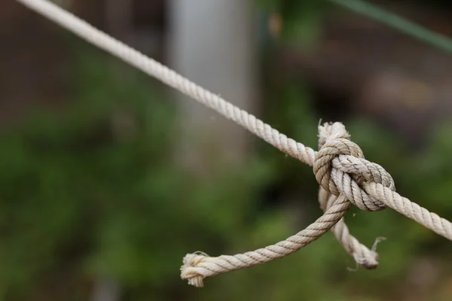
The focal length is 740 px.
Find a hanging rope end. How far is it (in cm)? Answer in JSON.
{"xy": [192, 269], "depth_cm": 31.8}
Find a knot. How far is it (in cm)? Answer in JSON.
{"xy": [347, 168], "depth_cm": 31.0}
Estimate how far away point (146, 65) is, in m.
0.402
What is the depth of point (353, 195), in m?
0.310
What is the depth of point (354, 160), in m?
0.311
